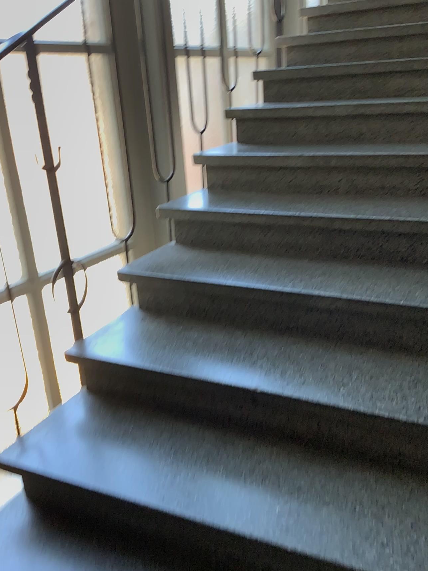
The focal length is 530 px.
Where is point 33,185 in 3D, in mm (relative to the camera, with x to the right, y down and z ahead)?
(-726, -403, 2144)

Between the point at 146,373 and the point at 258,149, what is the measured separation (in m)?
1.25

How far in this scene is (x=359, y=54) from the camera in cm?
268

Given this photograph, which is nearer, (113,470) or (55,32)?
(113,470)

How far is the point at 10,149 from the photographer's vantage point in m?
1.61

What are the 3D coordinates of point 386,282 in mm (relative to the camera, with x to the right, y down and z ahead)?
(523, -8, 1605)

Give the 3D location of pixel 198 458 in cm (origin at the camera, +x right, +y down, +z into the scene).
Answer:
(-4, 45, 140)

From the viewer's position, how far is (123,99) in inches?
94.2

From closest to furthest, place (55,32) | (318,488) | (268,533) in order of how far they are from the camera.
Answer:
(268,533) → (318,488) → (55,32)

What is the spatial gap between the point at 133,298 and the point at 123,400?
44 centimetres

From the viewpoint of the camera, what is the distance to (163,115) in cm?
245

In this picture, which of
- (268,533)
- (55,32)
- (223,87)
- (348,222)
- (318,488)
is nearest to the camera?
(268,533)

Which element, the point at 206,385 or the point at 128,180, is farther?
the point at 128,180

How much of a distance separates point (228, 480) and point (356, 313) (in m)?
0.59

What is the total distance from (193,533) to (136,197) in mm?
1713

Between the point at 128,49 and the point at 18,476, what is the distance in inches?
70.5

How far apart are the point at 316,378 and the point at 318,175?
36.0 inches

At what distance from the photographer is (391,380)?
1.39 m

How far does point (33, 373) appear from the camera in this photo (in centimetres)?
217

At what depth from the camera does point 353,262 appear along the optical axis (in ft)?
5.83

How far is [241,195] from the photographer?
220 centimetres

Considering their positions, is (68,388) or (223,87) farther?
(223,87)

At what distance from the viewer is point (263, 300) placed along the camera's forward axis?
1639mm
